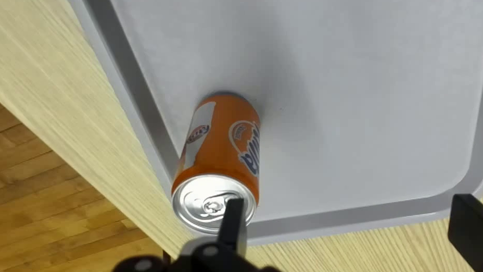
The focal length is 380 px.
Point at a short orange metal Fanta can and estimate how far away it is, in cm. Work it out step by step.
Position in the image: (221, 147)
Edges: (179, 163), (259, 163)
Size in the image = 259 - 179 = 80 px
True size ≈ 5.4 cm
Distance from the camera = focal length × true size / size in the image = 380 × 5.4 / 80 = 25.6 cm
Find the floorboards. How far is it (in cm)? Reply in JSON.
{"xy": [34, 205], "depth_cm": 135.7}
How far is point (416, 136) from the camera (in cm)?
33.9
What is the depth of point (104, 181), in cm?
36.5
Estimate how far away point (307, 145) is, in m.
0.34
